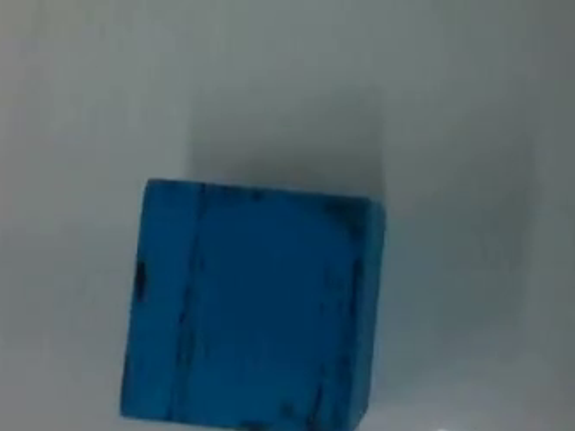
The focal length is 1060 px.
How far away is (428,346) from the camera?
0.866ft

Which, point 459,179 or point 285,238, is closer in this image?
point 285,238

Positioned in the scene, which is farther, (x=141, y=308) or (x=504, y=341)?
(x=504, y=341)

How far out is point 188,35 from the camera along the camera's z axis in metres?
0.282

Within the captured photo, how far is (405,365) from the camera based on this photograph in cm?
26.5

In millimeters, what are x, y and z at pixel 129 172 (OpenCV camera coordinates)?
(-42, -11, 282)

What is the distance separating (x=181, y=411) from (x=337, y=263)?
0.045m

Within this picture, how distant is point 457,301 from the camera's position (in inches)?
10.37

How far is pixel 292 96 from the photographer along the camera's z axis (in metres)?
0.275

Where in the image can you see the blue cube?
(251, 306)

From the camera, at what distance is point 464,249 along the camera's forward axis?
264mm

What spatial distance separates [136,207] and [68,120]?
0.030 m

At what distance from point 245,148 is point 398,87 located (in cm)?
4.3

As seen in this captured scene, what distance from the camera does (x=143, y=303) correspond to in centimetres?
22.4

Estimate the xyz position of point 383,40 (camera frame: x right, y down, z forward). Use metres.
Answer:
(0.025, -0.045, 0.272)

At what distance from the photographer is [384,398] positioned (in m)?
0.265

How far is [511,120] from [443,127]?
0.056 feet

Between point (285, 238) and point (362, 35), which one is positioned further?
point (362, 35)
